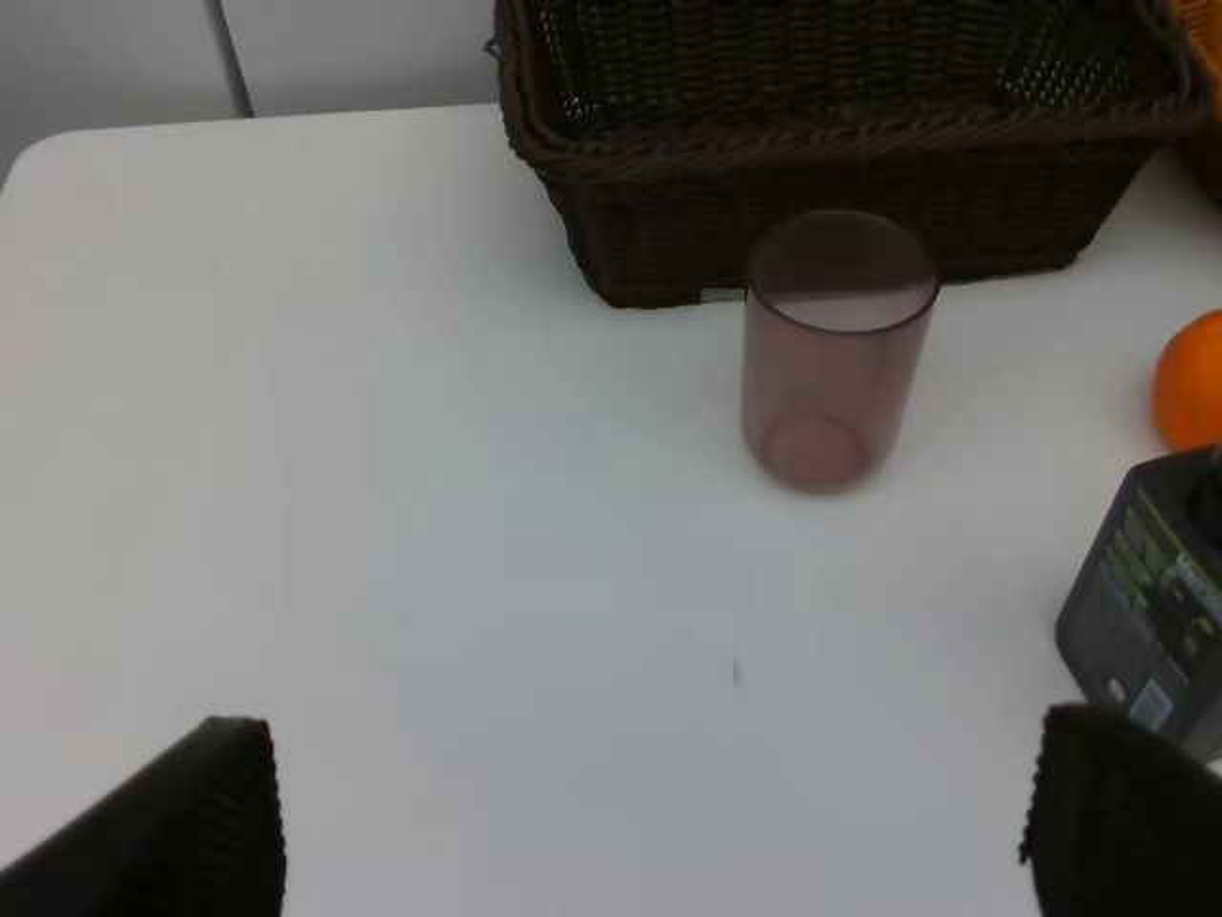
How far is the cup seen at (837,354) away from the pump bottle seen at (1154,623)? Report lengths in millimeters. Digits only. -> 133
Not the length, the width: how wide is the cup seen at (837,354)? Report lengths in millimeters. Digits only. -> 64
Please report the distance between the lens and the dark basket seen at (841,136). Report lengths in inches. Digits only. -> 18.5
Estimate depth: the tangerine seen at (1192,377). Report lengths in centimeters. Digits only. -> 47.2
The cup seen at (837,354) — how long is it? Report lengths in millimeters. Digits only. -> 112
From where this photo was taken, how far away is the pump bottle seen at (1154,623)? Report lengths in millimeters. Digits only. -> 364
